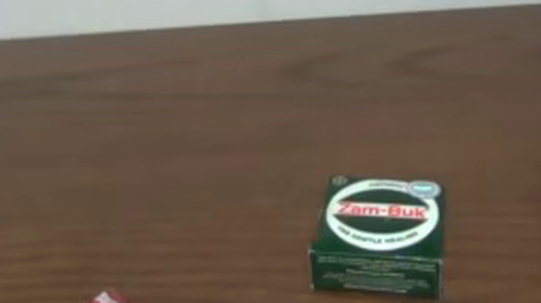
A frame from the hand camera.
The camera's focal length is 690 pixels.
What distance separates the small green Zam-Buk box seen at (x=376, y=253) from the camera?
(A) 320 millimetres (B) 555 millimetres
(A)
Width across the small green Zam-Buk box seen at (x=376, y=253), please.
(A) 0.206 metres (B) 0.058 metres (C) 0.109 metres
(B)
